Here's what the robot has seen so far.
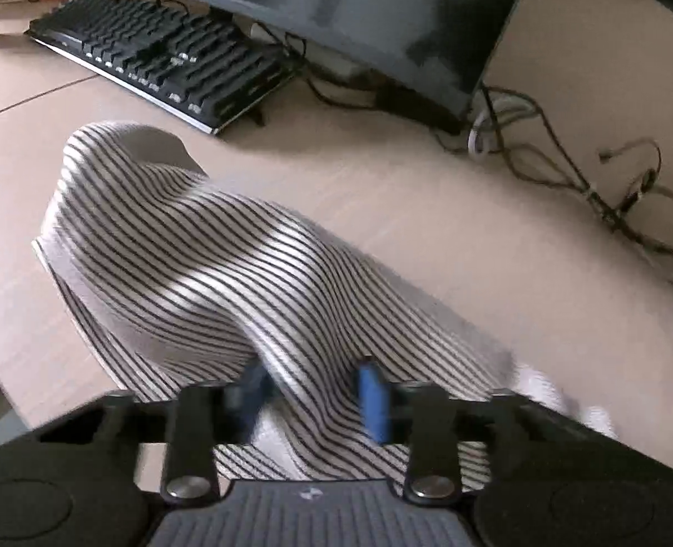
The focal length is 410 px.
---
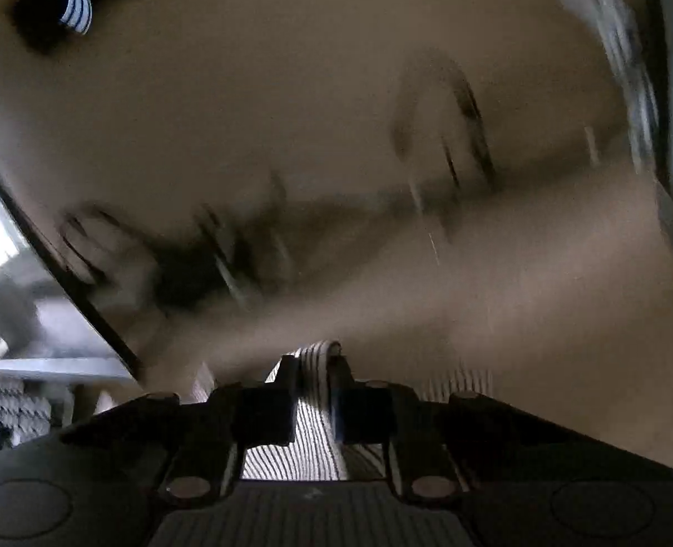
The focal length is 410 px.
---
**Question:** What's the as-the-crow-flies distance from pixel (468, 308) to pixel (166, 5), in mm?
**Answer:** 325 mm

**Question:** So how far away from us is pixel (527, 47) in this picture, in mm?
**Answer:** 250 mm

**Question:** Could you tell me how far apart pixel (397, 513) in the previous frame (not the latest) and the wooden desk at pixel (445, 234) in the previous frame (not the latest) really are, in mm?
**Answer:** 326 mm

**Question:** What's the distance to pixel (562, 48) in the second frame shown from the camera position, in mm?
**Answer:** 243 mm

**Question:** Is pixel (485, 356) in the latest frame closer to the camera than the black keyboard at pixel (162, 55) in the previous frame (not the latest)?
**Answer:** Yep

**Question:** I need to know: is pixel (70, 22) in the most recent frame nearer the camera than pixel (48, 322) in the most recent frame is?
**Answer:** Nope

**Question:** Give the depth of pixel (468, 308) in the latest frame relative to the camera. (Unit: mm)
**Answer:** 282 mm

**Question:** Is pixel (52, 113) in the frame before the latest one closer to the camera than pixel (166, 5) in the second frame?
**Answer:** Nope

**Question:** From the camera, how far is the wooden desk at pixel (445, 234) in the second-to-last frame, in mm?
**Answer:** 360 mm

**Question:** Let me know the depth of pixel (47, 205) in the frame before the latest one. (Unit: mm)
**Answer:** 263 mm

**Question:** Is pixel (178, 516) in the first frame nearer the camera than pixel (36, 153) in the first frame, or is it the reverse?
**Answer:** Pixel (178, 516) in the first frame

